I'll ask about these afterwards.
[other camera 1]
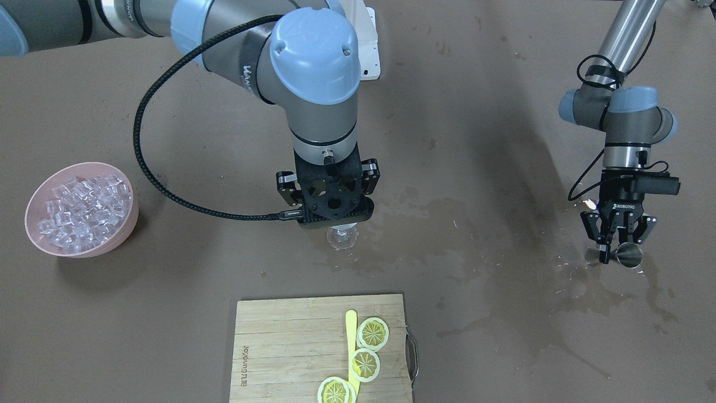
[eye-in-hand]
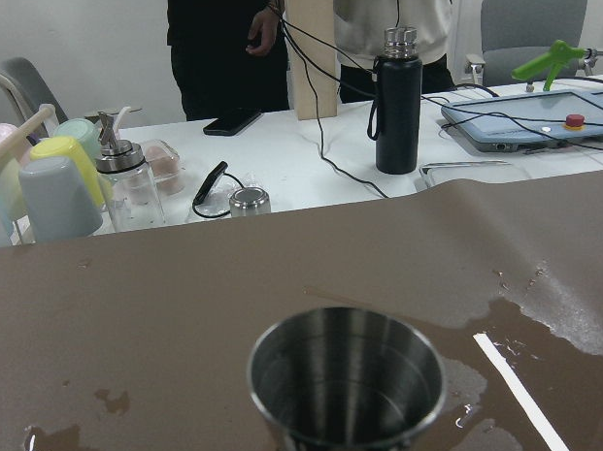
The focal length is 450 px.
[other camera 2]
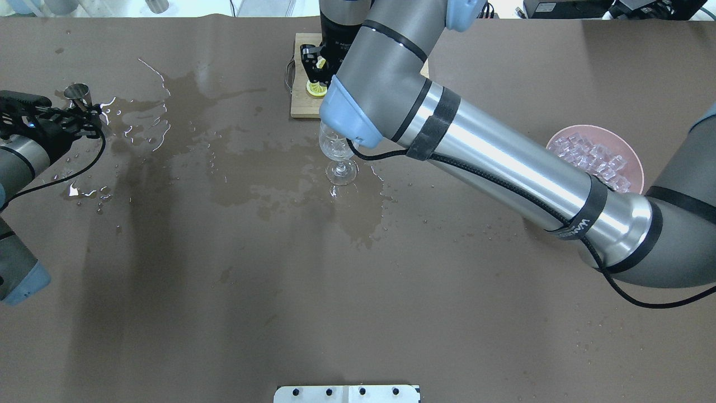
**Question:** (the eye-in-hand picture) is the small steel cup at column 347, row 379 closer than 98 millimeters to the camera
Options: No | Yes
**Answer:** No

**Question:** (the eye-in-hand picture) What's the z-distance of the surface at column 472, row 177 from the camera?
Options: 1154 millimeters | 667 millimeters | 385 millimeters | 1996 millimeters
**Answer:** 667 millimeters

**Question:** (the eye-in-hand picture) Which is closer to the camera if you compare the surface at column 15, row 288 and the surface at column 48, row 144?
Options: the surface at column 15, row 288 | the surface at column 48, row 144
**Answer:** the surface at column 15, row 288

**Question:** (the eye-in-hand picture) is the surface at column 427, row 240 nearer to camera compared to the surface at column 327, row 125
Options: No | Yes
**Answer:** Yes

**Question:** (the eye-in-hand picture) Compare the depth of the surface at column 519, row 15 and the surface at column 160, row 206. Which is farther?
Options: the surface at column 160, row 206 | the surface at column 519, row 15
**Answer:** the surface at column 519, row 15

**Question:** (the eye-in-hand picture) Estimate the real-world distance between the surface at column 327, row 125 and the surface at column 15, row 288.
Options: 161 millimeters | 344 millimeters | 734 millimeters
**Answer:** 734 millimeters

